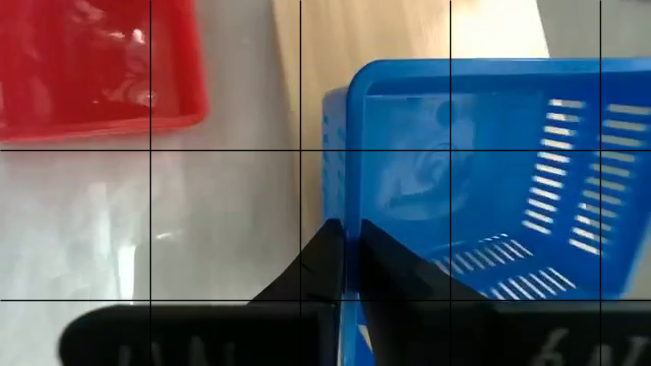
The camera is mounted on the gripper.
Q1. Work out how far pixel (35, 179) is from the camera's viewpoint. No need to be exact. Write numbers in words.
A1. seventeen centimetres

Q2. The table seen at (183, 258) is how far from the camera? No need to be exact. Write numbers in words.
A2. eighteen centimetres

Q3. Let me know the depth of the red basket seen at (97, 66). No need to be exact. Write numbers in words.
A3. eighteen centimetres

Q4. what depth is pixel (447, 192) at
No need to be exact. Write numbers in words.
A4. eighteen centimetres

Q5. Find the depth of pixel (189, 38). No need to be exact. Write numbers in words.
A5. twenty centimetres

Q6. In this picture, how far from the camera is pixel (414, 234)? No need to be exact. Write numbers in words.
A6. eighteen centimetres

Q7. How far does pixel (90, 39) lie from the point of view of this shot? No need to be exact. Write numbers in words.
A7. eighteen centimetres

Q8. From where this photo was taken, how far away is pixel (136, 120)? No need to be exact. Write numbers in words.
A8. eighteen centimetres

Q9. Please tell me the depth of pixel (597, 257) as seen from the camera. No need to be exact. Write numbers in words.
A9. sixteen centimetres

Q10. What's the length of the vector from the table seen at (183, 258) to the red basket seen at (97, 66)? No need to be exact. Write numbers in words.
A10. twelve centimetres

